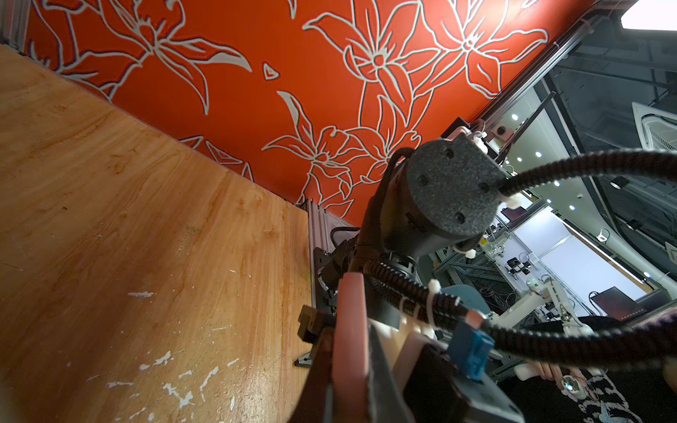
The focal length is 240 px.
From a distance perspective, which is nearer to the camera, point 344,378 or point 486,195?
point 344,378

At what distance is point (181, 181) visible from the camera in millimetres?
514

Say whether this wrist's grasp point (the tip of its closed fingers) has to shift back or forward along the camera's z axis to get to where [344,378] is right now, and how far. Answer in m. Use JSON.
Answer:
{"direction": "back", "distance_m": 0.028}

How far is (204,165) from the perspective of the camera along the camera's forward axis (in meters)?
0.595

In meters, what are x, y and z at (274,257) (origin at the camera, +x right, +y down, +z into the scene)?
(-0.161, 0.117, 0.549)

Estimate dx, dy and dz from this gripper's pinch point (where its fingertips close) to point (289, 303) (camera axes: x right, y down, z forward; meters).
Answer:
(-0.112, 0.142, 0.396)

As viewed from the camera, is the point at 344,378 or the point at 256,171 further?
the point at 256,171

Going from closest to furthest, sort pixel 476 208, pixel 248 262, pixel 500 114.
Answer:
pixel 476 208
pixel 248 262
pixel 500 114

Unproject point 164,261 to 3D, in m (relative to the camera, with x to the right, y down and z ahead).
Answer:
(-0.290, 0.087, 0.384)

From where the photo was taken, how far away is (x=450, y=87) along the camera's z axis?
0.694 metres

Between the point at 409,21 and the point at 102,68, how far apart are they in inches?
28.81

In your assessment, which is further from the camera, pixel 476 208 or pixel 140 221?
pixel 140 221

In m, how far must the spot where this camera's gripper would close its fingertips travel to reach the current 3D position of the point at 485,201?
0.106

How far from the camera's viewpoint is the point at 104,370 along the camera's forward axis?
265 mm

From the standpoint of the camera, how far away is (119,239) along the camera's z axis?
36.1 centimetres

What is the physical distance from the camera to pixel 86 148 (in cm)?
41.9

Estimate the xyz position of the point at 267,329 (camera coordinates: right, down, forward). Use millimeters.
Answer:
(-136, 210, 423)

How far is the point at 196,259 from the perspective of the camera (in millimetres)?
419

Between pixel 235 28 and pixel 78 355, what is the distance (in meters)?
0.604

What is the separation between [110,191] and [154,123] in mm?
312

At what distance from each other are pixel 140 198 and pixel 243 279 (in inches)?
8.95

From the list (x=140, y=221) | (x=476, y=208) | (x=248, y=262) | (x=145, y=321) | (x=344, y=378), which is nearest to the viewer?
(x=344, y=378)

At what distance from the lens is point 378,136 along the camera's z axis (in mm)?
746

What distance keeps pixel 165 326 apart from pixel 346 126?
0.595 metres

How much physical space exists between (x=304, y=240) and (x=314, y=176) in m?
0.222

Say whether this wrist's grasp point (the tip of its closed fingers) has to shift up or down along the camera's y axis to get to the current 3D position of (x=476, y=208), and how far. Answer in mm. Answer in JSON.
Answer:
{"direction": "up", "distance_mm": 48}

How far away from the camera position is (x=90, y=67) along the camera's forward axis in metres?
0.543
